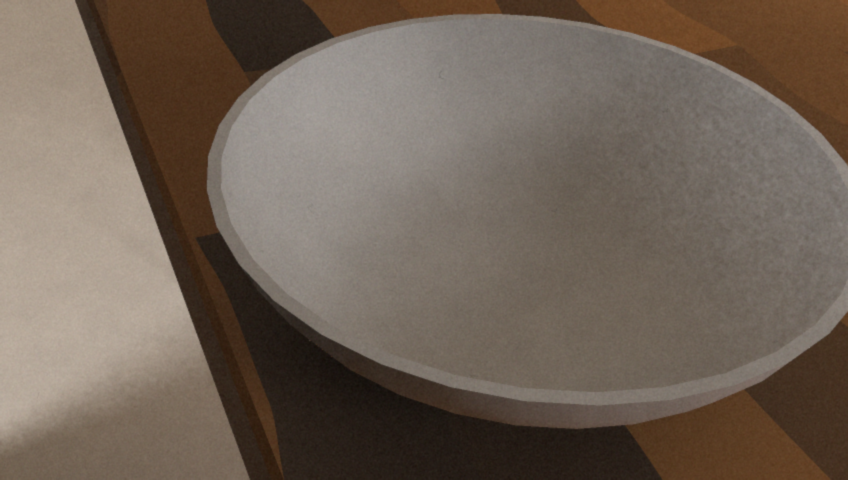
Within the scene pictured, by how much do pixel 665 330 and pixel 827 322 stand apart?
0.05 m

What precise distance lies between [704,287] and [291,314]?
0.364 ft

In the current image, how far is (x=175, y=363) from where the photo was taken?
4.427 feet

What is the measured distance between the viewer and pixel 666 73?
0.27m

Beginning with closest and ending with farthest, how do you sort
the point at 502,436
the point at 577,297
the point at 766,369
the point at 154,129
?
the point at 766,369 → the point at 502,436 → the point at 577,297 → the point at 154,129

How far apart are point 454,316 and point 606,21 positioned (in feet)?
0.59

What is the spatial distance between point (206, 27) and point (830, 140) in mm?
215

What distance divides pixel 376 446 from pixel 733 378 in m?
0.08

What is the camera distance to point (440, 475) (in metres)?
0.20

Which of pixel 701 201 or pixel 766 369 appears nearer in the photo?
pixel 766 369

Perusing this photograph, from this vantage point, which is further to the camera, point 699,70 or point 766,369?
point 699,70

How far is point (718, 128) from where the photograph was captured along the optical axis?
26.3cm

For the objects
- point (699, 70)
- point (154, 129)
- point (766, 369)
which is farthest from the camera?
point (154, 129)

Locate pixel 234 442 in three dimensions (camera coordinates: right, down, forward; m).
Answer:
(-0.241, 0.258, 1.249)

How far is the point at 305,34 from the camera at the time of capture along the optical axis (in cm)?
35.0

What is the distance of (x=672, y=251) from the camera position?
0.838 ft

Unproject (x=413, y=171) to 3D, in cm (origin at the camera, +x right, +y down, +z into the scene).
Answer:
(-0.3, -1.9, 27.3)

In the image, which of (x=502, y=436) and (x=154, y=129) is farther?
(x=154, y=129)

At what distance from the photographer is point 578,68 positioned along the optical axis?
11.09 inches

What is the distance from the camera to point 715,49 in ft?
1.18

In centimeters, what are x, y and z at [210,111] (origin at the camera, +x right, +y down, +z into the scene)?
(-6.7, -4.0, 30.7)

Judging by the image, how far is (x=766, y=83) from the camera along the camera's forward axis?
0.34 metres

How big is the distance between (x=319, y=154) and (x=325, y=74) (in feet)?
0.07
